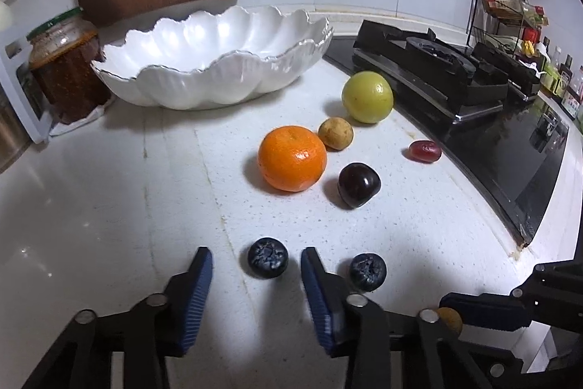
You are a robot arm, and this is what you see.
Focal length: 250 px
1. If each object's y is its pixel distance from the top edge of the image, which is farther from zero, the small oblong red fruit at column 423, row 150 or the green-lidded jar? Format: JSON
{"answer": "the small oblong red fruit"}
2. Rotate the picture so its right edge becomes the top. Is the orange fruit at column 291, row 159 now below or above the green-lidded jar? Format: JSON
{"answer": "above"}
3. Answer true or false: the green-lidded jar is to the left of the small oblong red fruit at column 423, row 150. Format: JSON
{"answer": "true"}
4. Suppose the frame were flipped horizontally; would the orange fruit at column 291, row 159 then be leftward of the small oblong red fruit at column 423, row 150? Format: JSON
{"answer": "no"}
